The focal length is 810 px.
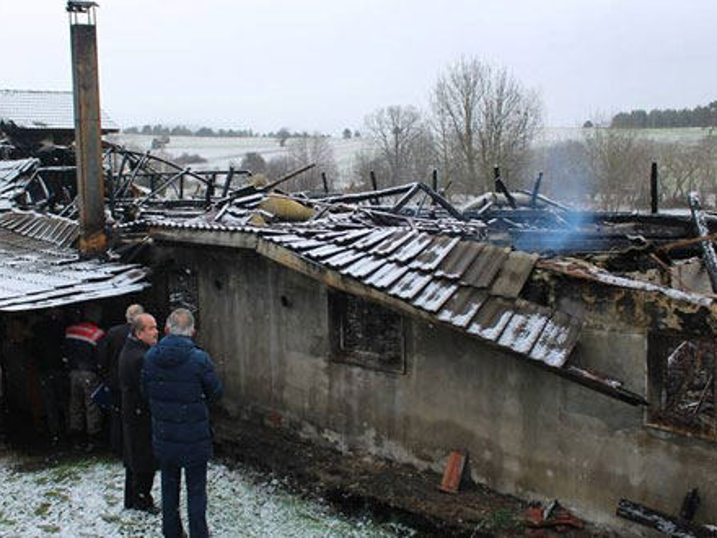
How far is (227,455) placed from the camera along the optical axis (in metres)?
9.54

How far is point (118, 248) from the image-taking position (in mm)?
11623

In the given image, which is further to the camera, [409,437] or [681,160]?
[681,160]

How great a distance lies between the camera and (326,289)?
935 centimetres

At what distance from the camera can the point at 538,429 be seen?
7808mm

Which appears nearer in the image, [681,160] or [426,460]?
[426,460]

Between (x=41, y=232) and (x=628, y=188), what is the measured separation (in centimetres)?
3690

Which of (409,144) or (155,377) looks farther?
(409,144)

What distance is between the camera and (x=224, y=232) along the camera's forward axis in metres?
9.61

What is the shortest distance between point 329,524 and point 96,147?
6974 millimetres

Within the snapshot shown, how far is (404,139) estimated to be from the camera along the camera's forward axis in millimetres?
58232

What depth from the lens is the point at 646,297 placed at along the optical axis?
22.8 feet

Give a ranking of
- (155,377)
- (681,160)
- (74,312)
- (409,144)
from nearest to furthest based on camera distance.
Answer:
(155,377), (74,312), (681,160), (409,144)

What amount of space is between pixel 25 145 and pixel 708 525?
22.2 meters

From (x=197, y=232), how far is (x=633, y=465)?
5660 millimetres

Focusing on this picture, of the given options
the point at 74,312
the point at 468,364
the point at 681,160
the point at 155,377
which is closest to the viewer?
the point at 155,377

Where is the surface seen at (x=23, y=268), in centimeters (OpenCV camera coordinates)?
(-478, -1, 1128)

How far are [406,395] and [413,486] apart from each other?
960 mm

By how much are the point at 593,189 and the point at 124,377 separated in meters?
40.7

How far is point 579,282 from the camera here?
7.36 metres

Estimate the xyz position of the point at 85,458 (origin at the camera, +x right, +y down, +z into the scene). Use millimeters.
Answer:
(-3236, 2251, 9400)

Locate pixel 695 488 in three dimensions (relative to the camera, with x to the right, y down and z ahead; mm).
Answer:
(2830, 1847, 6932)

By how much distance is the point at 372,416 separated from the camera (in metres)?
9.14
